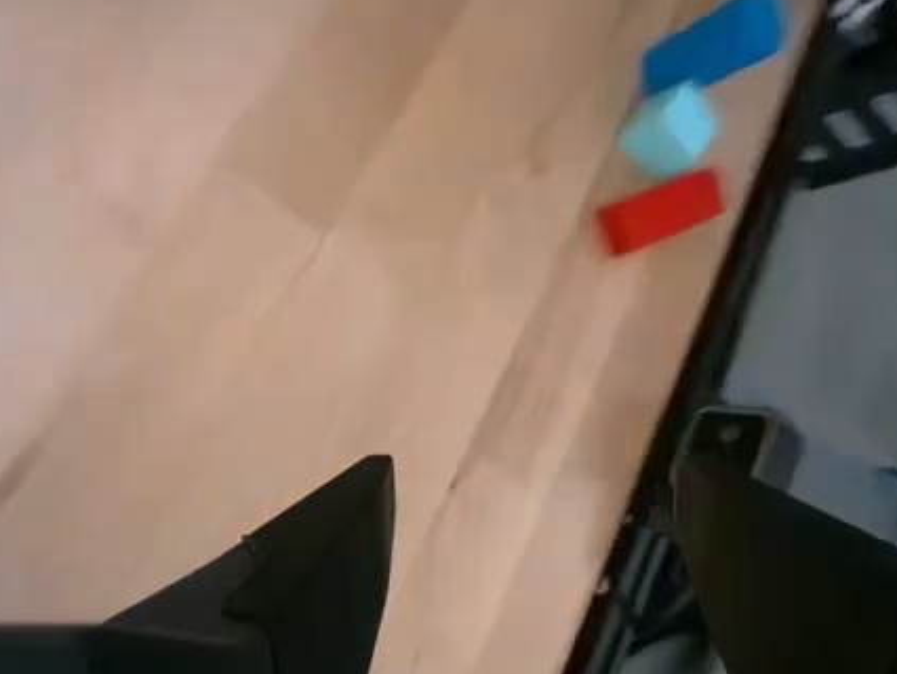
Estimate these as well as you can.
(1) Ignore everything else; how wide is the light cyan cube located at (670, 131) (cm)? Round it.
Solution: About 5 centimetres, judging by the image.
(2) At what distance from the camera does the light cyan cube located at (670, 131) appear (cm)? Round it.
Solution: The depth is 34 centimetres.
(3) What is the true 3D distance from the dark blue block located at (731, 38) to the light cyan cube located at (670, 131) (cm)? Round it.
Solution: Just about 5 centimetres.
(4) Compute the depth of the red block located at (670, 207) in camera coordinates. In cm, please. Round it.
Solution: It's roughly 35 centimetres from the lens.
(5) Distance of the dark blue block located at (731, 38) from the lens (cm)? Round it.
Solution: About 32 centimetres from the camera.
